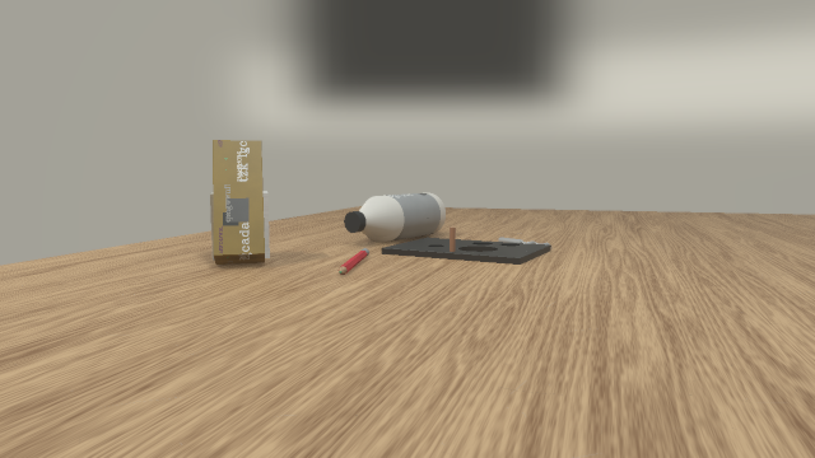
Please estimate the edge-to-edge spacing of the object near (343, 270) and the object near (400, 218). 8.5 cm
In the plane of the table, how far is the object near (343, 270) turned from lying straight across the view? 84°
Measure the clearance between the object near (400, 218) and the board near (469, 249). 3.3 cm
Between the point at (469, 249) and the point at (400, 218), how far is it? 13.6 cm
